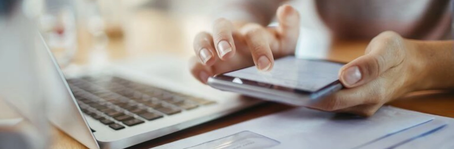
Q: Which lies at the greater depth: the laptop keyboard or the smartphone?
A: Measured from the camera, the farther of the laptop keyboard and the smartphone is the laptop keyboard.
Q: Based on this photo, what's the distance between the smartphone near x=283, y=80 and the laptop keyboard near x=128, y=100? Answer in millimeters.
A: Measured point to point, the smartphone near x=283, y=80 and the laptop keyboard near x=128, y=100 are 162 mm apart.
